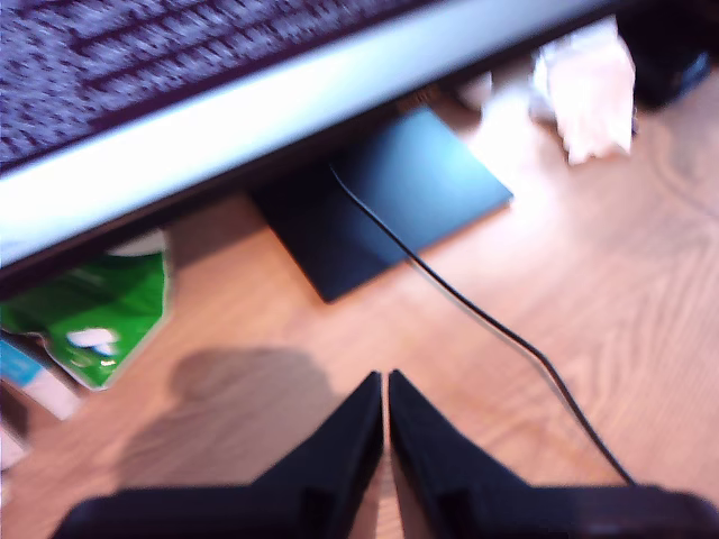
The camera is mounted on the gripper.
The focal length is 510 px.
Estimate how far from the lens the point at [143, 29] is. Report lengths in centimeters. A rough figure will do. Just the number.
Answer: 20
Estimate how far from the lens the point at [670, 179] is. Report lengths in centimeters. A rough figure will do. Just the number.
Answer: 44
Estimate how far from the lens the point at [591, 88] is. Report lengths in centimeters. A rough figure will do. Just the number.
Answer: 45
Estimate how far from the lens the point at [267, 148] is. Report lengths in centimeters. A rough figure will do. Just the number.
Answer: 27
